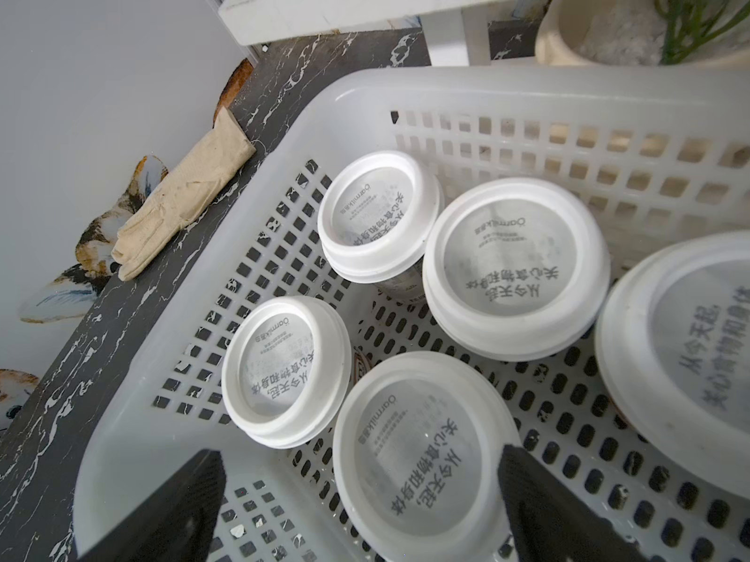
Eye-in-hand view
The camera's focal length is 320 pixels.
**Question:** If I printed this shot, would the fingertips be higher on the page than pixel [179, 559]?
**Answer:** Yes.

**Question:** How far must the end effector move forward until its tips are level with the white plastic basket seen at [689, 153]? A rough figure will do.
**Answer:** Looks like 5 cm.

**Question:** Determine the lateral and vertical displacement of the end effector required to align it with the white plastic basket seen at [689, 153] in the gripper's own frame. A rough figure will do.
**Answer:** It's 11 cm right and 8 cm up in the gripper's frame.

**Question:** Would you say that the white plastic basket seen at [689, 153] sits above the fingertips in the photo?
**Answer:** Yes.

